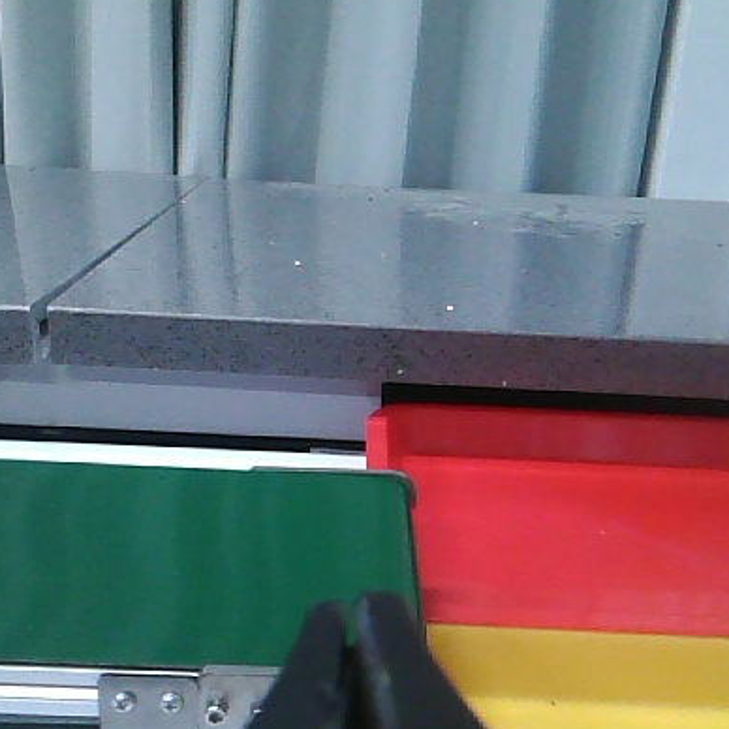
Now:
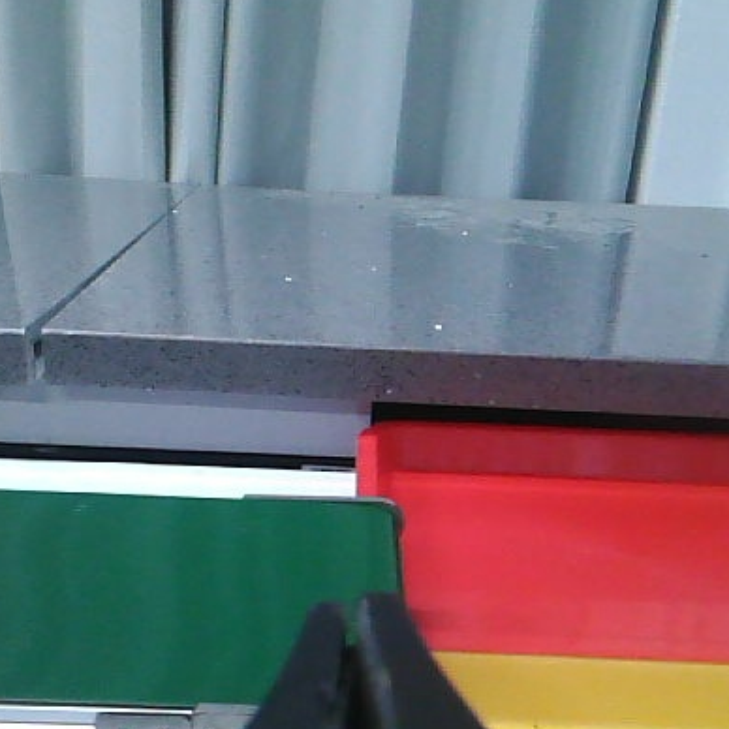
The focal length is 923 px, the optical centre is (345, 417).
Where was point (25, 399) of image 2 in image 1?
[31, 380]
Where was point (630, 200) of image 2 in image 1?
[642, 194]
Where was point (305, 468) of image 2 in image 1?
[314, 451]
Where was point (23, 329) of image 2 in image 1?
[28, 307]
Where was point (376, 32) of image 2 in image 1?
[386, 26]
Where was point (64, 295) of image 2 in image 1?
[70, 276]
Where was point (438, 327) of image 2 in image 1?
[450, 308]
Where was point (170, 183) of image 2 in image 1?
[177, 175]
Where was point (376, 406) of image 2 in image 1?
[387, 387]
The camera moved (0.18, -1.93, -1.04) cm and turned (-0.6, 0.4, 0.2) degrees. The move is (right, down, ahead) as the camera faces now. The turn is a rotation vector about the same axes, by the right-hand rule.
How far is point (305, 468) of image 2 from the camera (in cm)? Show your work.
Match in image 1: (314, 451)
Lens distortion: small
Without the rotation = (314, 451) rotated by (0.6, -0.4, -0.2) degrees = (308, 441)
Parallax in y = 441 - 468 = -27 px
Pixels from centre = 441 - 417 = 24 px
Depth = (focal length * move down - pixels from centre * move ahead) / parallax = (923 * (-1.93) - 24 * (-1.04)) / (-27) = (-1781.39 - (-24.96)) / (-27) = -1756.43 / (-27) = 65.1 cm
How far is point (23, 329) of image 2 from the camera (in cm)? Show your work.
Match in image 1: (28, 307)
Lens distortion: small
Without the rotation = (28, 307) rotated by (0.6, -0.4, -0.2) degrees = (20, 298)
Parallax in y = 298 - 329 = -31 px
Pixels from centre = 298 - 417 = -119 px
Depth = (focal length * move down - pixels from centre * move ahead) / parallax = (923 * (-1.93) - (-119) * (-1.04)) / (-31) = (-1781.39 - 123.76) / (-31) = -1905.15 / (-31) = 61.5 cm
